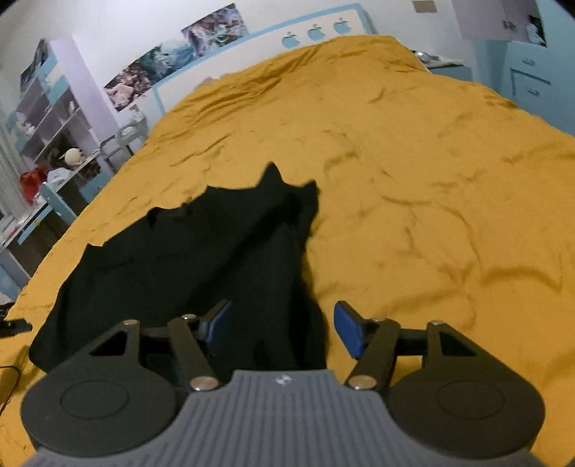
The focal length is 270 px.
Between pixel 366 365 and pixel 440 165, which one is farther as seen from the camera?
pixel 440 165

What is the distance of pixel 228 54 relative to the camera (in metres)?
1.463

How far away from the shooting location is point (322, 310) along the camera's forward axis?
21.3 cm

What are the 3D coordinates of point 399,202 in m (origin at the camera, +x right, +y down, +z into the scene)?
(0.130, -0.048, 0.285)

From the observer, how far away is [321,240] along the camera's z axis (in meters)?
0.289

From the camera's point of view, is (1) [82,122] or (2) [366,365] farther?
(1) [82,122]

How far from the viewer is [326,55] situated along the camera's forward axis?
3.898 ft

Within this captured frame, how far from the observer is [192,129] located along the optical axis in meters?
1.334

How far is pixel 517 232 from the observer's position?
176 mm

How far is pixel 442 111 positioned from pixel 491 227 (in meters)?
0.363

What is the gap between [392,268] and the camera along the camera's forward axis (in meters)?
0.217

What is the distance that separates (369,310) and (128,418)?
0.588 feet

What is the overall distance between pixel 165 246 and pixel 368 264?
331mm

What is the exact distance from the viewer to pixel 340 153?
432 millimetres

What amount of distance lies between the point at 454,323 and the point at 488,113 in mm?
460

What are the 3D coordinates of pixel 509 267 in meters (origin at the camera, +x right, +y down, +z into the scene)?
(0.178, 0.018, 0.159)

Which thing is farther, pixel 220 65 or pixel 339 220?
pixel 220 65

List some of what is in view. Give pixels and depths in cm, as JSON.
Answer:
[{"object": "bare mustard cover", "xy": [431, 180], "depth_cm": 28.7}, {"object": "blue headboard", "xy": [259, 43], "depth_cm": 139.6}]
